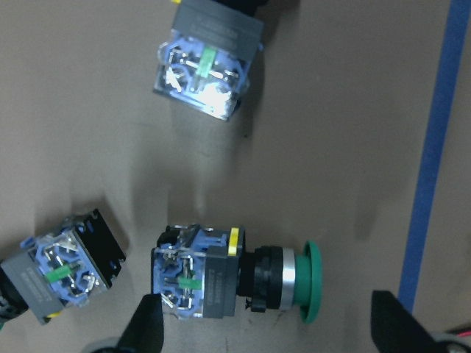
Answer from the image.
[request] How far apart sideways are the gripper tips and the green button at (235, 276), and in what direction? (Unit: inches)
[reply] left 0.5 in
